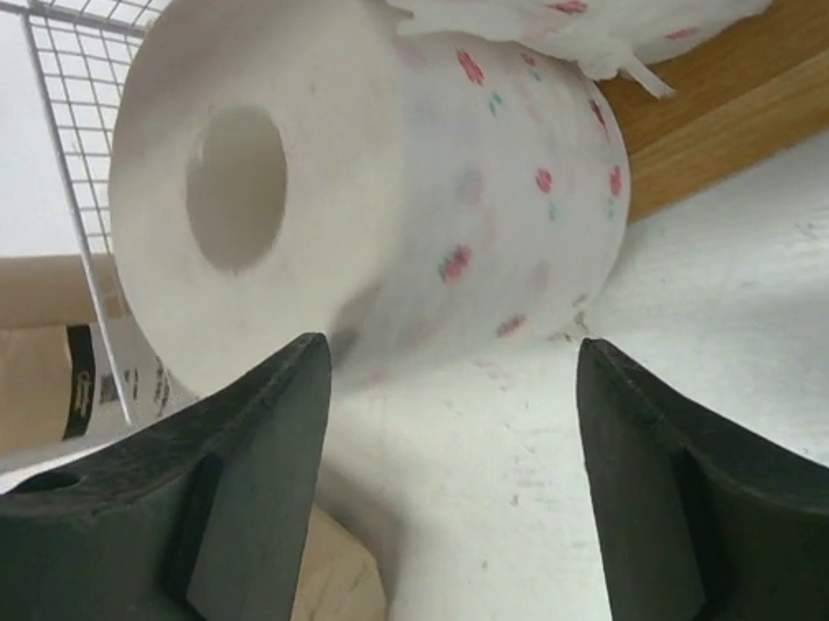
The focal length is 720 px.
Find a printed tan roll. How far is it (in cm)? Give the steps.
Location: (7, 382)
Endpoints: (14, 259), (52, 442)
Apparent span = √((52 - 14)² + (442 - 259)²) = 187 px
True span ≈ 8.4 cm
Depth = focal length × true span / apparent span = 720 × 8.4 / 187 = 32.3 cm
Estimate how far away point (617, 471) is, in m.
0.110
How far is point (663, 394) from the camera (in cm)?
10.9
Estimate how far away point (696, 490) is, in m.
0.076
